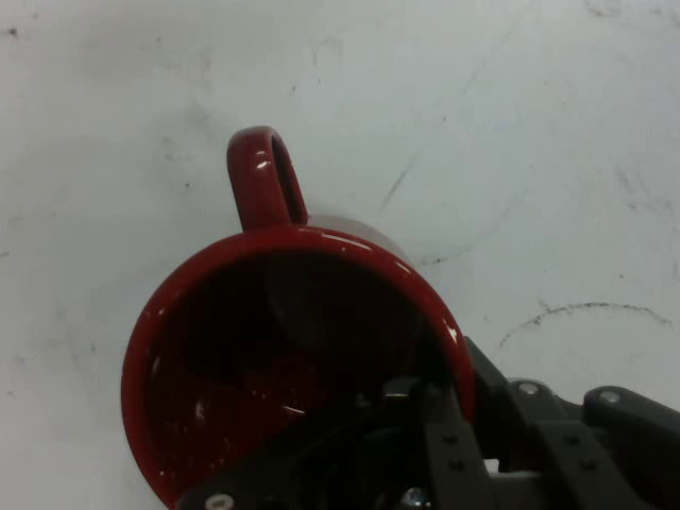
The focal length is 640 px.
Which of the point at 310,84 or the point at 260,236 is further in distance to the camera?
the point at 310,84

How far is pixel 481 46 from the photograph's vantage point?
0.894 feet

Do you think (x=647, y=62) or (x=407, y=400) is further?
(x=647, y=62)

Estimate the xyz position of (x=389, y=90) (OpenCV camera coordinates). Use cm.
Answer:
(2.1, -7.0, 27.6)

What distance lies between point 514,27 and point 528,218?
0.080 metres

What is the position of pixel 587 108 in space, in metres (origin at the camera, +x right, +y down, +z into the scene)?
(0.102, -0.060, 0.268)

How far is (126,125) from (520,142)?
171mm

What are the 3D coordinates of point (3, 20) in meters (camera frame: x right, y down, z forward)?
(-0.152, -0.106, 0.293)

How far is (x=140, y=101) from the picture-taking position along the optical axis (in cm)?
28.6

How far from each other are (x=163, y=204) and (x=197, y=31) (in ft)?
0.254

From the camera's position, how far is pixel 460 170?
0.273 meters

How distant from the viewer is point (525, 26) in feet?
0.888

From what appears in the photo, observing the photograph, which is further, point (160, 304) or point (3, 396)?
point (3, 396)

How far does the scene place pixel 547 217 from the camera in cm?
27.0

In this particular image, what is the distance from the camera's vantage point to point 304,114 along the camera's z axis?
27.9 centimetres

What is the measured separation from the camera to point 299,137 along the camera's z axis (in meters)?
0.279

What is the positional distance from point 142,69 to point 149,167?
0.143 ft

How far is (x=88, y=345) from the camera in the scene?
0.287 meters

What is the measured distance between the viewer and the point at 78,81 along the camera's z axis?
11.38 inches
